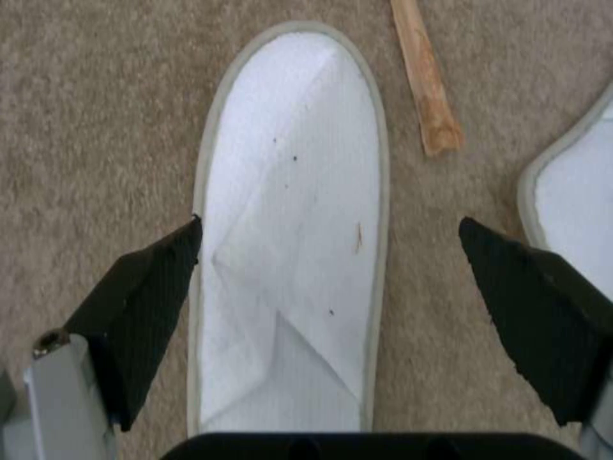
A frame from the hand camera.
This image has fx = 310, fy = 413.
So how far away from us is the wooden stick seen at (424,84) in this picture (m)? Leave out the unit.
0.193
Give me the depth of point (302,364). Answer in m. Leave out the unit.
0.146
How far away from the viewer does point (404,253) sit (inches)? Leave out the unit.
7.0
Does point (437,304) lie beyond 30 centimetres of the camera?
No
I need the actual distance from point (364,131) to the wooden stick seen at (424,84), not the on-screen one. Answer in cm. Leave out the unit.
5.7
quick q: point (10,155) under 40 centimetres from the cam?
Yes
